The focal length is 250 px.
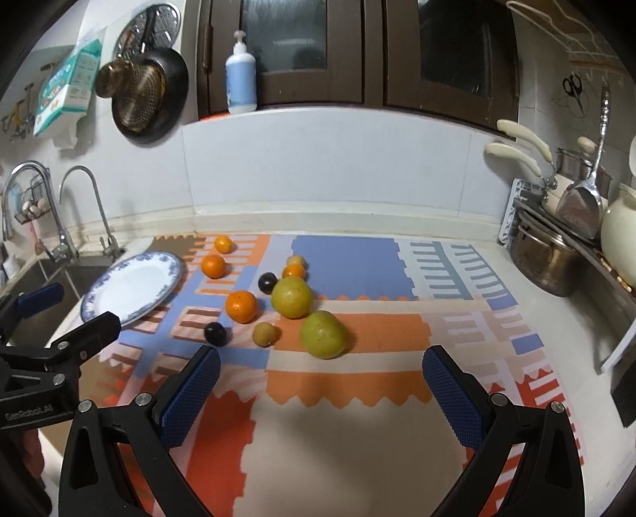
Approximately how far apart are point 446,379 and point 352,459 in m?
0.14

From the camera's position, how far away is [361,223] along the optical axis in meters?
0.48

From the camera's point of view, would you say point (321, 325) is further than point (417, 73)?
No

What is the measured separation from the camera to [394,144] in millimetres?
400

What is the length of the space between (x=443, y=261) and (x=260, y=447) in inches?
15.70

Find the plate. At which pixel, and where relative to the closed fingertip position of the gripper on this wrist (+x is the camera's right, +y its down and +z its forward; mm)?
[133,286], offset (-330, -14, 207)

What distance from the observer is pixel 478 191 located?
0.43 meters

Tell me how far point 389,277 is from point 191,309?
0.29m

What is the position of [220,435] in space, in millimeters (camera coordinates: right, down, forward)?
(-91, 144, 169)

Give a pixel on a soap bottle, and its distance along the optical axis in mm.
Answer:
[241, 76], 329 mm

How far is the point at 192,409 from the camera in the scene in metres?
0.07

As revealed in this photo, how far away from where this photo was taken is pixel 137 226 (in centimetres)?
49.3

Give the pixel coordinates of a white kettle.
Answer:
(621, 235)

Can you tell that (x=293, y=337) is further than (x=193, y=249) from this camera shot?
No

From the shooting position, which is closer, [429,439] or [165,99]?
[429,439]

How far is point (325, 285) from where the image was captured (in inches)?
13.78

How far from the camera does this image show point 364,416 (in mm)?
192

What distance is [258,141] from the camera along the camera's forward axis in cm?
40.5

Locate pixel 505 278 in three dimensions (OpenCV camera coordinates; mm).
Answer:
(337, 8, 360)

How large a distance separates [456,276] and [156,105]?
641 millimetres
